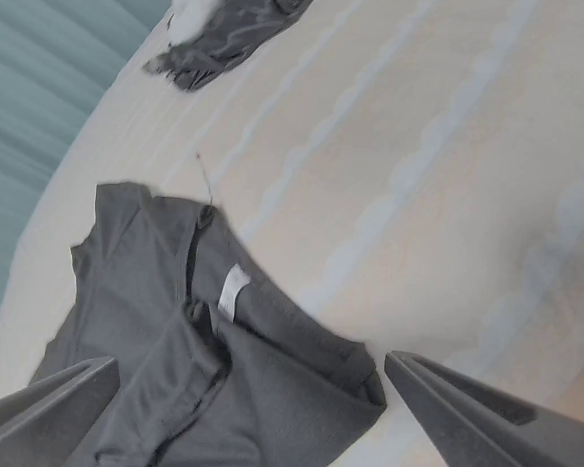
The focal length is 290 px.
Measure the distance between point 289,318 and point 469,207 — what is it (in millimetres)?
105

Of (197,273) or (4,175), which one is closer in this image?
(197,273)

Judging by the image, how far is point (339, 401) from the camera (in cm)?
11.2

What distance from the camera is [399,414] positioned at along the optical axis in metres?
0.112

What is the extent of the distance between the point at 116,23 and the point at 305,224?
64.29 inches

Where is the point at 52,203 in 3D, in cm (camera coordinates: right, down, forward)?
(-82.2, -9.4, 80.2)

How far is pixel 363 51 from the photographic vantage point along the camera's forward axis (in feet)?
0.684

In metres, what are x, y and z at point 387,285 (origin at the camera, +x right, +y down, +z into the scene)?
(0.046, 0.025, 0.138)

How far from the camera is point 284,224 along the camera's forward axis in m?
0.190

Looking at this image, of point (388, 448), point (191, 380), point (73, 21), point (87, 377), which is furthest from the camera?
point (73, 21)

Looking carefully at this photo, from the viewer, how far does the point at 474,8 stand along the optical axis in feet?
0.520

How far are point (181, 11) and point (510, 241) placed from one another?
470mm

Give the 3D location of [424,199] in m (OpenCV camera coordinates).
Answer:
(0.066, -0.016, 0.141)

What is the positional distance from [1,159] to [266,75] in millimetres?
1767

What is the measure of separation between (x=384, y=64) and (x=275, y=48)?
15.3cm

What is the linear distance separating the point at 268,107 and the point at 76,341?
34.8 centimetres

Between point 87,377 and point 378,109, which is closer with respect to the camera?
point 87,377

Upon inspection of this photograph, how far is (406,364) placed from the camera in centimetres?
8.4

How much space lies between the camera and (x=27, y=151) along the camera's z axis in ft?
3.803

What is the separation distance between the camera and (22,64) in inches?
36.33

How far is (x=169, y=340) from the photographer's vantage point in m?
0.172

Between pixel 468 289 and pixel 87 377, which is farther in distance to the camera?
pixel 468 289

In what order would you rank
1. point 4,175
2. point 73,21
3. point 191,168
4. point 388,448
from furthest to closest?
point 4,175 → point 73,21 → point 191,168 → point 388,448
